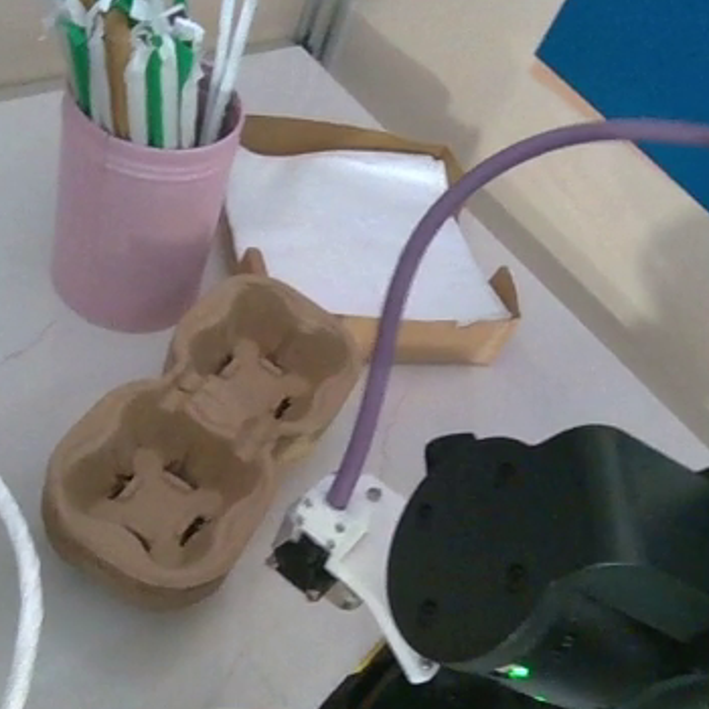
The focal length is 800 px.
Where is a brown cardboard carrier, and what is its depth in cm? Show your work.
Pixel: (165, 479)
Opposite edges: (122, 386), (275, 489)
Size in the image = sqrt((275 - 122)**2 + (489 - 386)**2) = 184 px
Physical size ~ 9.9 cm
Depth = focal length * physical size / size in the image = 800 * 9.9 / 184 = 43.0 cm
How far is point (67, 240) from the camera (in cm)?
50.7
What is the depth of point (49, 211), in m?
0.59
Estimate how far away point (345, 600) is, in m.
0.29
